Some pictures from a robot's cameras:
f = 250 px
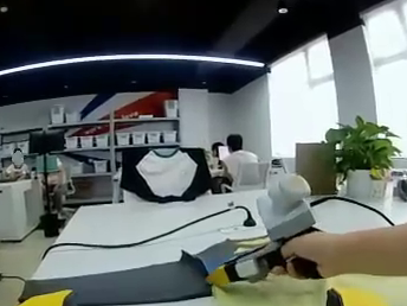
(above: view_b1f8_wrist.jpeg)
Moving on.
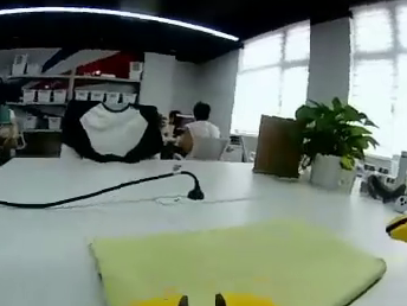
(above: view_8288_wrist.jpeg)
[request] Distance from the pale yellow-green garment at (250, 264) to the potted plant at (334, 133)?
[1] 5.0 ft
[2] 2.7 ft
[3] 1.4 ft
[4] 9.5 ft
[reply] [2] 2.7 ft
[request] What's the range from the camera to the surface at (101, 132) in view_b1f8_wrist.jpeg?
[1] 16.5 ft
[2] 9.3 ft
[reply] [1] 16.5 ft
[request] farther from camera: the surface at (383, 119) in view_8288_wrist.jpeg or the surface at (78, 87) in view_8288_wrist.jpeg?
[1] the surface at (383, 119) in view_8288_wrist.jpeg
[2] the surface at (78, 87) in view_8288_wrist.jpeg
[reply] [2] the surface at (78, 87) in view_8288_wrist.jpeg
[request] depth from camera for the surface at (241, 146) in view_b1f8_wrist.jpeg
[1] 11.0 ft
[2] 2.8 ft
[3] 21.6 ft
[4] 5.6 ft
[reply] [1] 11.0 ft
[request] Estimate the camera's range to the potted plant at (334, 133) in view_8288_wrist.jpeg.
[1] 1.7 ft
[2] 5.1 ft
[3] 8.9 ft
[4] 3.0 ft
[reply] [4] 3.0 ft
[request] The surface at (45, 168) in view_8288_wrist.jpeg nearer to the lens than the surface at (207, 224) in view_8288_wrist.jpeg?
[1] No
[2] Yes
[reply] [1] No
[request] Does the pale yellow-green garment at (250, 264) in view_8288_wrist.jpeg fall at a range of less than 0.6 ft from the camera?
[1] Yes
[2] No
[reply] [2] No
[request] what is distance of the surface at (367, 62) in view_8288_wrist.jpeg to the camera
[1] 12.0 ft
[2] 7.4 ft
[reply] [2] 7.4 ft
